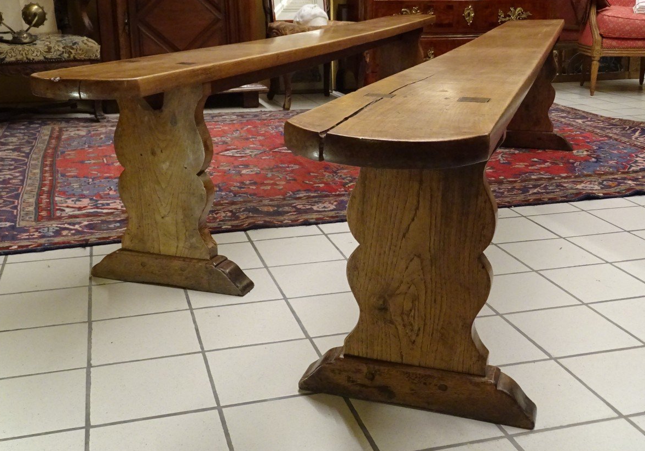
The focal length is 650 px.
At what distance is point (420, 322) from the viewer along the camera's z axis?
1.38 meters

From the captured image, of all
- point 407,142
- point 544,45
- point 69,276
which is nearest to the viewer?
point 407,142

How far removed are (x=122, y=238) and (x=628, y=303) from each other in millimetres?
1533

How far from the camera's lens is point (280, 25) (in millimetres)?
4554

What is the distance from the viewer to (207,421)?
137cm

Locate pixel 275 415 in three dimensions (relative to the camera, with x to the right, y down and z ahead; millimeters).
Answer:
(-100, 405, 1389)

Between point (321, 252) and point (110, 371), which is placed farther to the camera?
point (321, 252)

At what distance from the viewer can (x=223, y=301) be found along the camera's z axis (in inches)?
75.2

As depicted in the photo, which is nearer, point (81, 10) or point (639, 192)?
point (639, 192)

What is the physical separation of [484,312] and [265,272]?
70 cm

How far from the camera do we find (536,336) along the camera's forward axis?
1716 millimetres

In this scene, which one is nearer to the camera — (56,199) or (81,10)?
(56,199)

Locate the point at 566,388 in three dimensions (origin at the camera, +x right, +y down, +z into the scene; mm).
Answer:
(557, 371, 1490)

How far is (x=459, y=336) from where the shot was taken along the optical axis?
4.47ft

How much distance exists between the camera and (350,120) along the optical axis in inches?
45.9

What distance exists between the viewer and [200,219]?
194cm

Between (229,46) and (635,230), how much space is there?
1702mm

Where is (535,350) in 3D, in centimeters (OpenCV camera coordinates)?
(54, 32, 165)

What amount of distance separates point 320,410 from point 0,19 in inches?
155

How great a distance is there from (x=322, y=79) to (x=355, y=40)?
2.86 metres

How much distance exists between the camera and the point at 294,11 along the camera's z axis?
504cm

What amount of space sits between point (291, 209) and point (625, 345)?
1403mm

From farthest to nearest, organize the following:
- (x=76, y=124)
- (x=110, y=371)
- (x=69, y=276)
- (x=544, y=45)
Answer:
(x=76, y=124)
(x=544, y=45)
(x=69, y=276)
(x=110, y=371)
